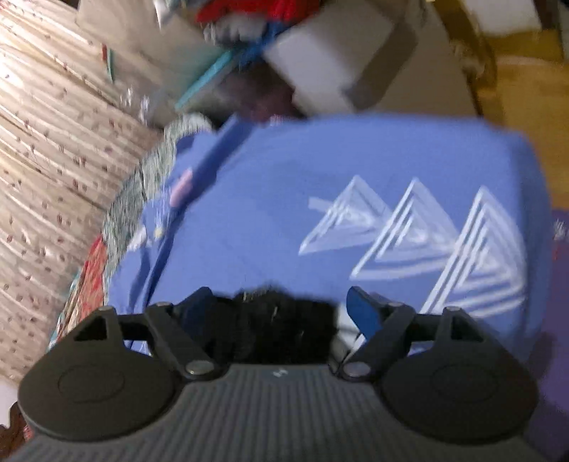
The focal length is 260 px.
The front-to-back separation from the point at column 409, row 327 back to the point at column 310, row 272 is 13.9 cm.
From the lens, the point at column 445, row 322 is about 7.2 cm away.
The estimated depth of the point at column 109, row 324 from the camera is 6.9 cm.
From the look of it, the point at column 473, row 137 is 17.0 cm from the camera.
Of the point at column 133, row 27 and the point at column 421, row 235, the lower depth value goes to the point at column 421, row 235.
Measured point to point, the point at column 109, row 324 and the point at column 445, row 322 are 10.9 cm apart.
